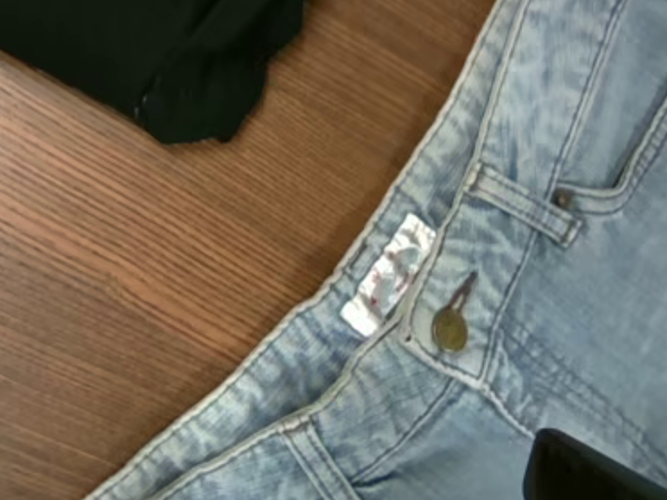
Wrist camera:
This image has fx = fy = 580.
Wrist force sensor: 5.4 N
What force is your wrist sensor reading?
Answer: 5.4 N
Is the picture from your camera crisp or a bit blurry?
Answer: A bit blurry
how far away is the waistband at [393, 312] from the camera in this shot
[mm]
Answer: 242 mm
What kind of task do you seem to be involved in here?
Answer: It looks like I am handling clothes laid out on a flat surface, perhaps to fold or sort them.
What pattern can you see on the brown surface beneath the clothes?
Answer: It has streaky wood grain lines running across it.
